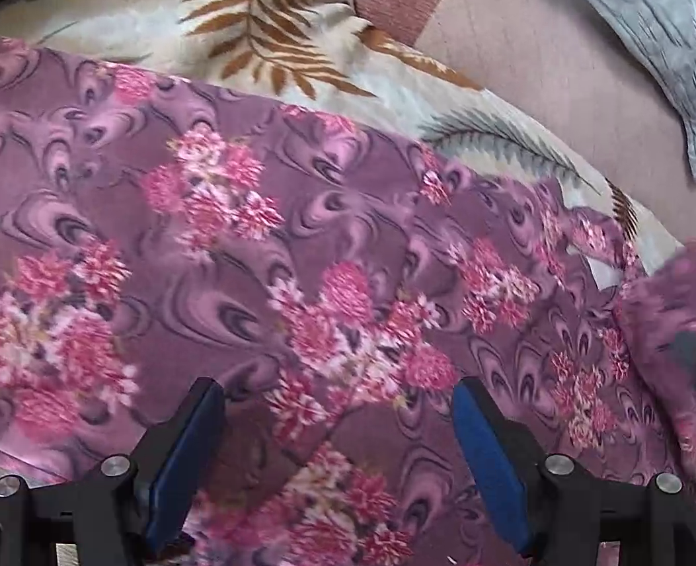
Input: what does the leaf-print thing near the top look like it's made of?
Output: It looks like cloth.
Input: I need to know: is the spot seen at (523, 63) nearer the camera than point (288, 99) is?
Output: no
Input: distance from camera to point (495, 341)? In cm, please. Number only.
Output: 18.5
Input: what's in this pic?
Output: A wrist-camera view of two gripper fingers over a purple fabric with pink flowers and swirls, with a cream leaf-print fabric behind it and other bits of cloth at the edges.
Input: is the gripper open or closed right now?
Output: The gripper is open.
